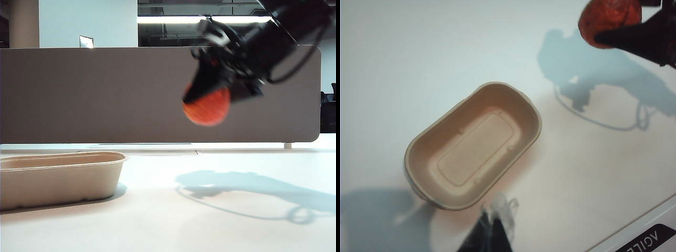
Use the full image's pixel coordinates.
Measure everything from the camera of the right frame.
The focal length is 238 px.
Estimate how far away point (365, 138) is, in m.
0.342
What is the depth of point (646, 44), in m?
0.271
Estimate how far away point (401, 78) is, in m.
0.382
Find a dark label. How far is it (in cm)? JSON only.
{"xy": [650, 239], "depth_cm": 35.9}
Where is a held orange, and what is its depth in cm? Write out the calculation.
Position in the image: (607, 21)
Opposite edges: (577, 24), (633, 24)
Size in pixels = 633 - 577 = 56 px
Actual size ~ 6.7 cm
Depth = focal length * actual size / size in pixels = 238 * 6.7 / 56 = 28.5 cm
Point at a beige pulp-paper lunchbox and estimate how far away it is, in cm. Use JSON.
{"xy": [414, 149], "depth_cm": 30.5}
